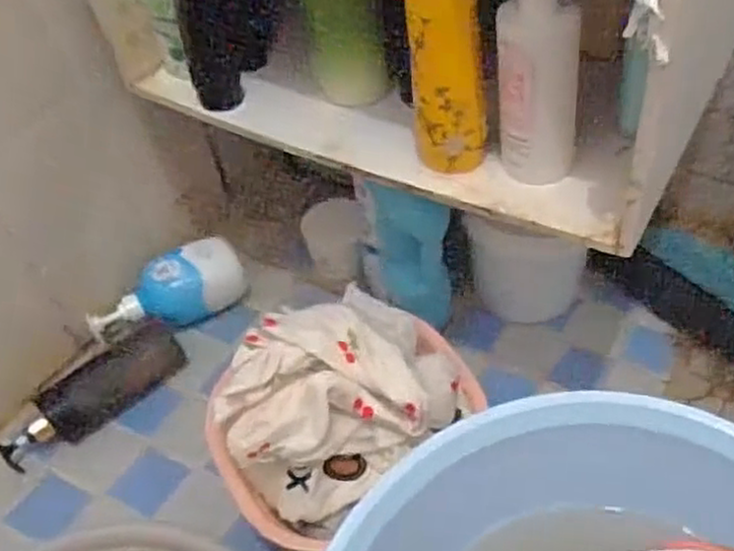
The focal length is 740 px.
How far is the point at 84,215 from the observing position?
1045mm

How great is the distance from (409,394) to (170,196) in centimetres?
58.4

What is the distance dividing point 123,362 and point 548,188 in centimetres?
58.9

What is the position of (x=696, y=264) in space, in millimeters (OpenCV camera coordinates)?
(451, -15, 953)

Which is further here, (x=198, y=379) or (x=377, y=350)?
(x=198, y=379)

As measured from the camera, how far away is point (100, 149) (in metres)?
1.04

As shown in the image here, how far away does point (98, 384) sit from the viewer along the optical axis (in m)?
0.96

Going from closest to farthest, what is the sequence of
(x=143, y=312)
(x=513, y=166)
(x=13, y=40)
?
(x=513, y=166) < (x=13, y=40) < (x=143, y=312)

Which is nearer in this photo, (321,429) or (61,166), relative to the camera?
(321,429)

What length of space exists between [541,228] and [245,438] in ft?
1.11

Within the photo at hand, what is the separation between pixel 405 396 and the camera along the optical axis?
0.70 meters

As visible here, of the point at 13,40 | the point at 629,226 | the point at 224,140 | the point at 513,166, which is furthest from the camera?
the point at 224,140

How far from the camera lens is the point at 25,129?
969 mm

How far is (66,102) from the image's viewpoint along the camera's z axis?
0.99 metres

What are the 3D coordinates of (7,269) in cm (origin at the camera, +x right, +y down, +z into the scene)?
(-43.5, -0.5, 98.9)

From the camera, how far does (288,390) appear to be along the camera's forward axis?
702mm

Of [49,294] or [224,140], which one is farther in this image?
[224,140]

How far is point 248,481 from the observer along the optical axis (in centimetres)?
76.4

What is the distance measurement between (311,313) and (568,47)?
1.151 feet

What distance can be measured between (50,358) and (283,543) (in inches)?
18.19

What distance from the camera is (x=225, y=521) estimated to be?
2.850 feet

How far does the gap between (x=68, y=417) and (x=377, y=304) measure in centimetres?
39.8

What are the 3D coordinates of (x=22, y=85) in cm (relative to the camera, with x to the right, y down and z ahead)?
(-39.6, -22.1, 94.7)
